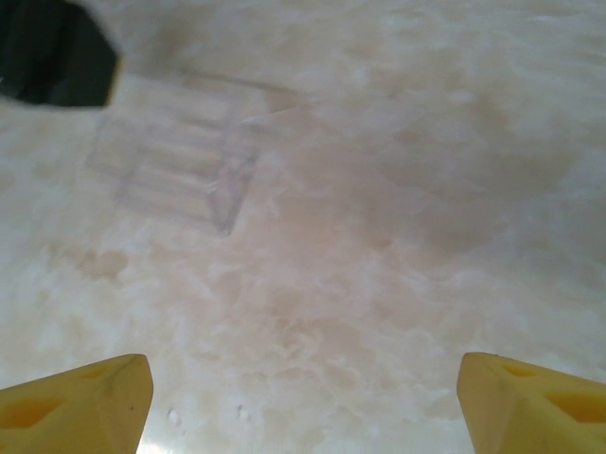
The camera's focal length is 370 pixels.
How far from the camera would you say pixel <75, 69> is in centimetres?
19.8
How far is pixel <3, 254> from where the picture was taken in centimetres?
31.6
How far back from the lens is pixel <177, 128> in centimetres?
32.0
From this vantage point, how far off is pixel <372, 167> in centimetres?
28.4
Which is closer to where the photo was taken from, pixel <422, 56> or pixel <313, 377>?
pixel <313, 377>
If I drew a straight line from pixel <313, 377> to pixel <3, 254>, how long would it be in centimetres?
28.4
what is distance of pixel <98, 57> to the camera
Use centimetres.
21.2
